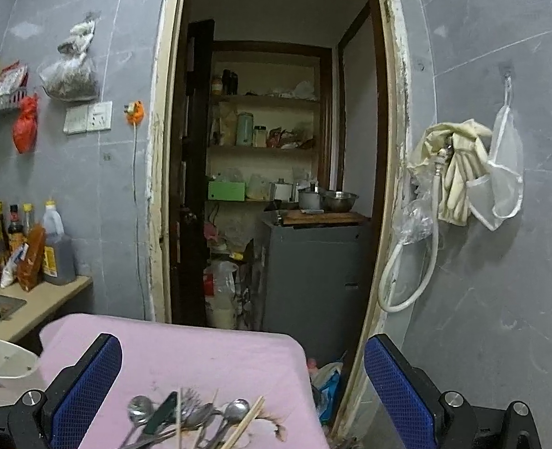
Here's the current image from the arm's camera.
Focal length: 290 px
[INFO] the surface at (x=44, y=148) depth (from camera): 689 mm
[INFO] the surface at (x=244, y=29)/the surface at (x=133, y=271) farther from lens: the surface at (x=244, y=29)
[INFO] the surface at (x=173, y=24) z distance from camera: 688 mm
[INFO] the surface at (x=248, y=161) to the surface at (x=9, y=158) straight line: 1634 mm
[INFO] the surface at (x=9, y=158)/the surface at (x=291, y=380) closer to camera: the surface at (x=291, y=380)
